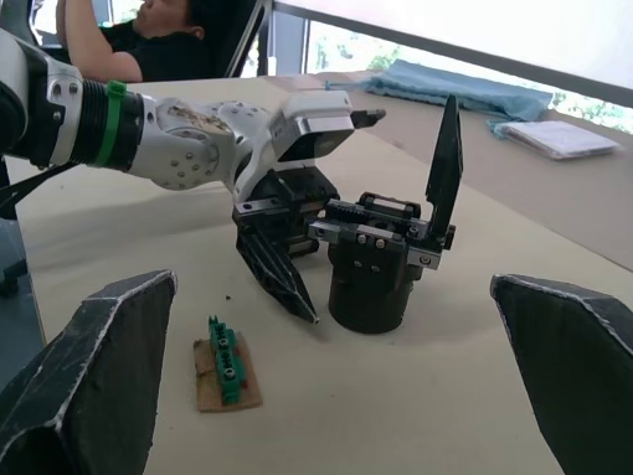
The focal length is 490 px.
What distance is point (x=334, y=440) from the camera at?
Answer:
22.0cm
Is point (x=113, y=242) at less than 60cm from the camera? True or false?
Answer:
True
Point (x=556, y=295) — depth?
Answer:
8.3cm
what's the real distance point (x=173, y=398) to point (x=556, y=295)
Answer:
19.5cm
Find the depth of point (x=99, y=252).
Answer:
32.8cm
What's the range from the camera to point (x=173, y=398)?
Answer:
23.1cm
